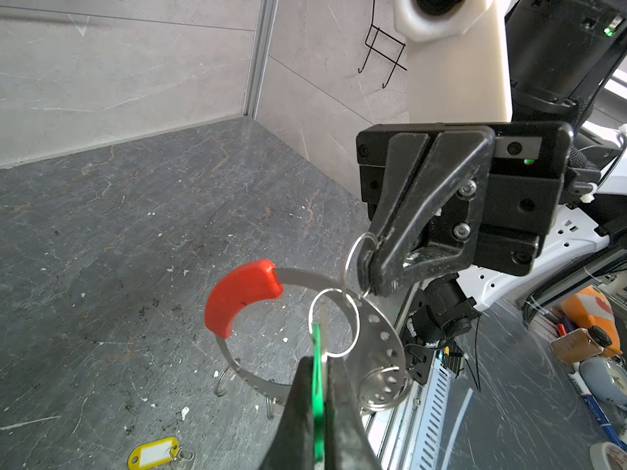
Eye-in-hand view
Operator: Taking 0.2 m as the threshold, is the yellow-tagged key located at 154,451 beyond it from the camera?
Robot: Yes
Operator: Taking 0.07 m as the threshold, is pixel 428,218 beyond it from the camera?
Robot: Yes
Operator: Taking 0.2 m as the threshold, is pixel 535,181 beyond it from the camera?
Robot: No
Operator: Taking 0.07 m as the threshold, is pixel 543,208 beyond it from the camera?
Robot: Yes
Operator: Taking 0.066 m as the threshold, is pixel 581,48 beyond it from the camera?
Robot: Yes
Operator: Taking 0.099 m as the threshold, is pixel 456,114 beyond it from the camera?
Robot: Yes
Operator: Depth of pixel 94,215 from the viewer, in m?
Robot: ~0.475 m
Operator: Tell me the distance between pixel 200,225 and the yellow-tagged key located at 154,451. (in m)
Robot: ~0.336 m
